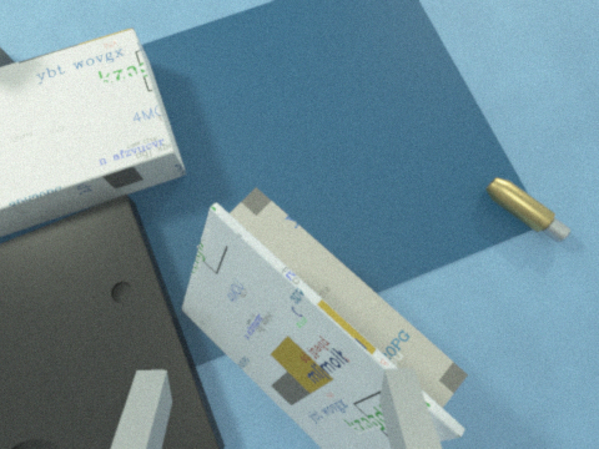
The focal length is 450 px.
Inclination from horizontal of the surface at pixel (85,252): 0 deg
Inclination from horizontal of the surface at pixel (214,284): 66 deg
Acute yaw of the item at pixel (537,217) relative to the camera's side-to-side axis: 39 deg
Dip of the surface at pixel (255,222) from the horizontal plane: 0 deg
